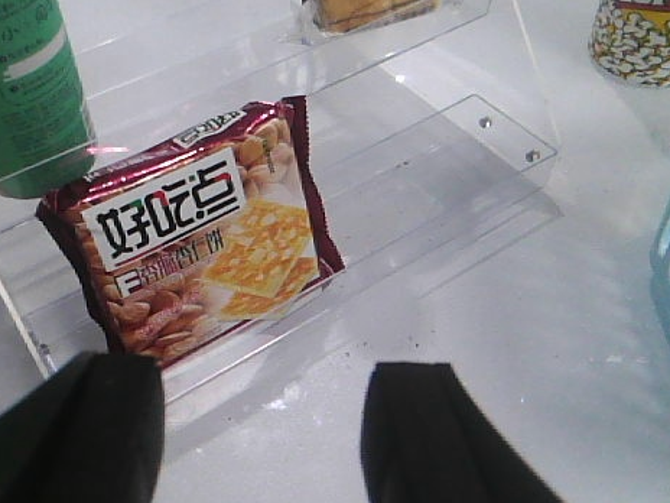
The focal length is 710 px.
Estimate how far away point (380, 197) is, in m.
0.50
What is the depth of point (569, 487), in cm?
35.9
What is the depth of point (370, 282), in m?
0.45
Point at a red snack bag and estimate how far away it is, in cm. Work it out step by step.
Position in the image: (191, 239)
Opposite edges: (84, 290), (313, 186)
Span in the image = sqrt((313 - 84)**2 + (290 - 186)**2) = 252 px
Physical span ~ 13.6 cm
Distance from the camera = focal length * physical span / span in the image = 710 * 13.6 / 252 = 38.3 cm
